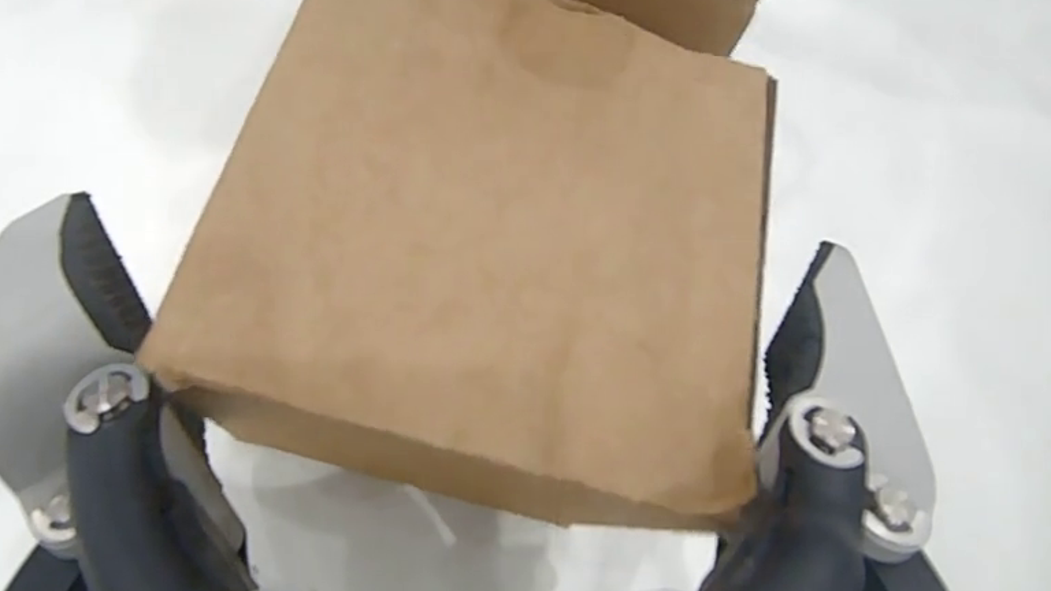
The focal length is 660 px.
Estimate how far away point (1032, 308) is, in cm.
21.3
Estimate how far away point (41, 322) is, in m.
0.082
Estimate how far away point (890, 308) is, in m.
0.201
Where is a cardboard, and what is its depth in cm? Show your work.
Location: (471, 261)
Endpoints: (263, 87), (759, 280)
Size in pixels = √((759 - 263)² + (280 - 87)²) = 532 px
Real size ≈ 8.0 cm
Distance = focal length × real size / size in pixels = 660 × 8.0 / 532 = 9.9 cm
